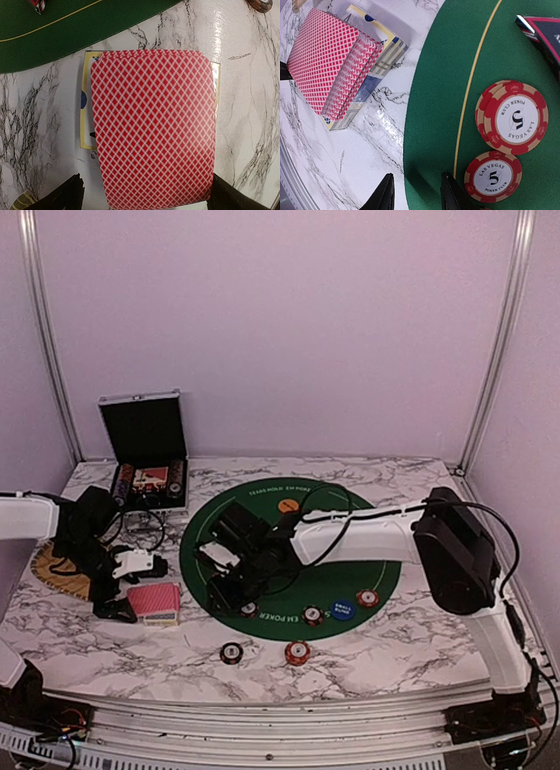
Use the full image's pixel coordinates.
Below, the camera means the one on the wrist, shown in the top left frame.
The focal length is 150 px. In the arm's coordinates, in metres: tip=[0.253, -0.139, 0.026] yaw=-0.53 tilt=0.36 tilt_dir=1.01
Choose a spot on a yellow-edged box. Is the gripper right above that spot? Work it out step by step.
Yellow-edged box: at (86, 109)
Going straight down, the gripper lands at: (144, 185)
Error right in the picture: about -0.035 m
Error up in the picture: about 0.052 m
Picture right, in the arm's axes = (cos(yaw), sin(yaw)) = (cos(-0.53), sin(-0.53)) = (0.863, -0.506)
Picture up, in the arm's axes = (-sin(yaw), cos(yaw)) = (0.506, 0.863)
Move = error right * picture right + error up * picture up = -0.035 * (0.863, -0.506) + 0.052 * (0.506, 0.863) = (-0.004, 0.063) m
New position = tip + move = (0.253, -0.139) + (-0.004, 0.063) = (0.249, -0.076) m
Length of the move = sqrt((-0.004)^2 + 0.063^2) = 0.063 m
Lined up (within 0.02 m)? 0.063 >= 0.02, so no
